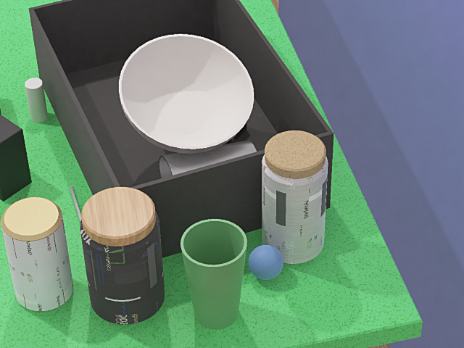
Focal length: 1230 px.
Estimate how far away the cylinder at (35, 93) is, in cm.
166.7
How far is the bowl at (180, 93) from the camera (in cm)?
147.8
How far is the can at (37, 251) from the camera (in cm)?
143.7
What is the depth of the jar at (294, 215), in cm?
147.0
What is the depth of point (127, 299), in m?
1.329
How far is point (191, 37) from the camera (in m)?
1.512
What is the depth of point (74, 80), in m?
1.679
